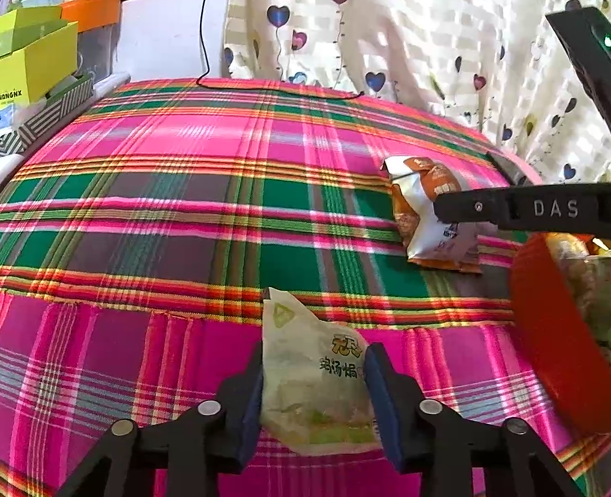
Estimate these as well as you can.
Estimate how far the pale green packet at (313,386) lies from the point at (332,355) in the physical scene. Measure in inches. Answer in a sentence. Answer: The direct distance between the point at (332,355) and the pale green packet at (313,386) works out to 0.6 in.
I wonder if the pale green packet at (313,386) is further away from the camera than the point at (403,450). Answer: Yes
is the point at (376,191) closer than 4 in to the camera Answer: No
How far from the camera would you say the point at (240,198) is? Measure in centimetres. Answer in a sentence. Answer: The point at (240,198) has a depth from the camera of 22.2 cm.
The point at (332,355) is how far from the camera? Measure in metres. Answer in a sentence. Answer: In camera coordinates, the point at (332,355) has a depth of 0.107 m.
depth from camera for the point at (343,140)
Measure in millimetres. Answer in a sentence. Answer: In this image, the depth of the point at (343,140) is roughly 330 mm.
